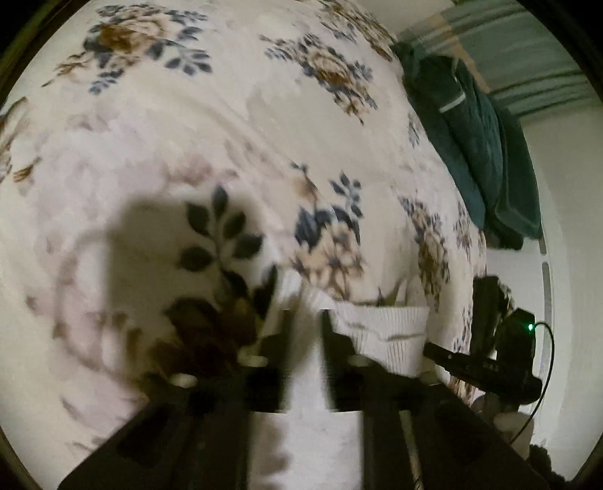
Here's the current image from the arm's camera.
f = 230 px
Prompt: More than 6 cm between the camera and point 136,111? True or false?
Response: True

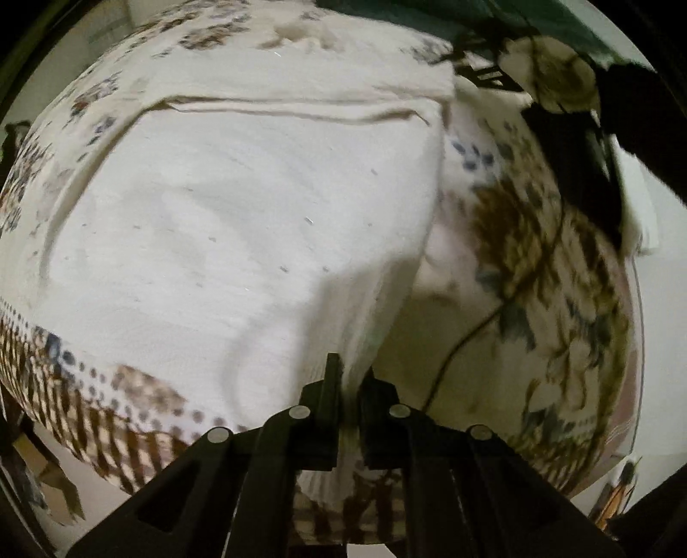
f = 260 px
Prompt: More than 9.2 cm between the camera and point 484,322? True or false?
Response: True

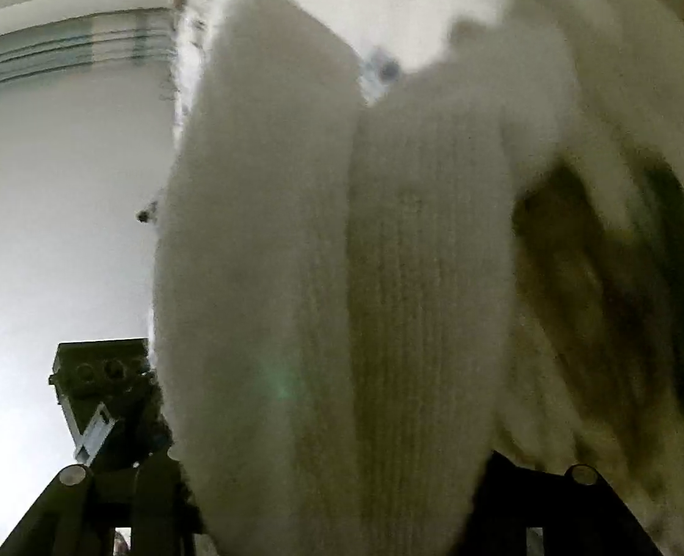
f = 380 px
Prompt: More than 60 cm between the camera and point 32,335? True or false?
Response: True

